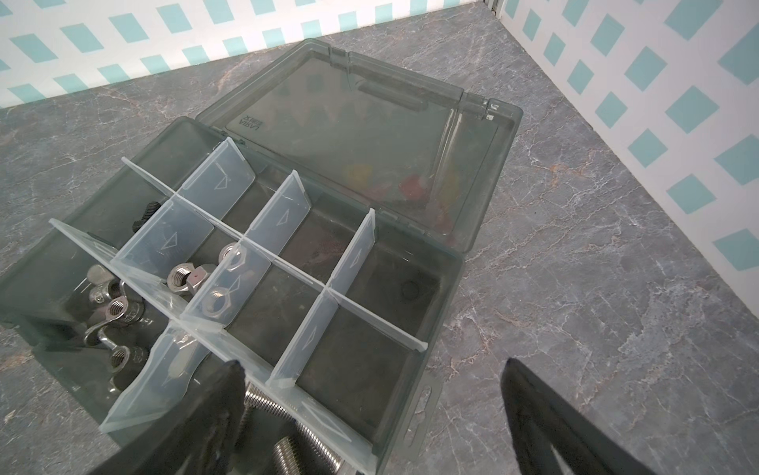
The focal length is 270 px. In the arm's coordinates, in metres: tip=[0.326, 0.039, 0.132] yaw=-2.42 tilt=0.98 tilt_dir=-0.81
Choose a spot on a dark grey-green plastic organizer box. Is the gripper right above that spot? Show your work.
Dark grey-green plastic organizer box: at (338, 167)
Spot straight below the gripper: (381, 382)
Error right in the picture ≈ -0.040 m
Error up in the picture ≈ 0.192 m
Picture right, in the arm's axes = (cos(yaw), sin(yaw)) = (cos(-2.42), sin(-2.42)) = (-0.751, -0.661)
Picture up, in the arm's axes = (-sin(yaw), cos(yaw)) = (0.661, -0.751)
Move = error right · picture right + error up · picture up = -0.040 · (-0.751, -0.661) + 0.192 · (0.661, -0.751) = (0.157, -0.118) m
Target = tip + move = (0.326, 0.039) + (0.157, -0.118) = (0.483, -0.079) m
Distance to move = √(0.157² + (-0.118)²) = 0.196 m
Lined up (within 0.02 m)? 0.196 ≥ 0.02, so no
